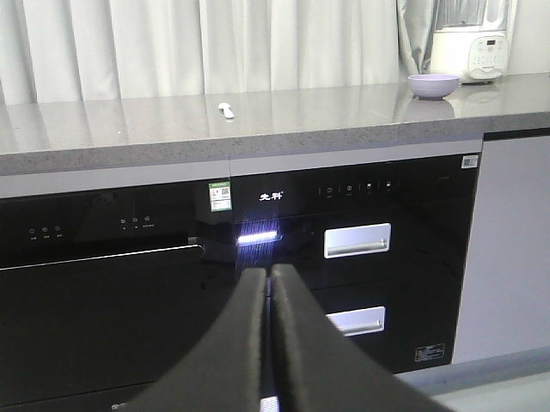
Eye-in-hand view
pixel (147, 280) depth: 37.4 in
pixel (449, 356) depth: 48.1 in
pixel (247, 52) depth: 56.2 in
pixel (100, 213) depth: 34.8 in
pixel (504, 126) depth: 38.3 in
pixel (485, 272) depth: 44.5 in
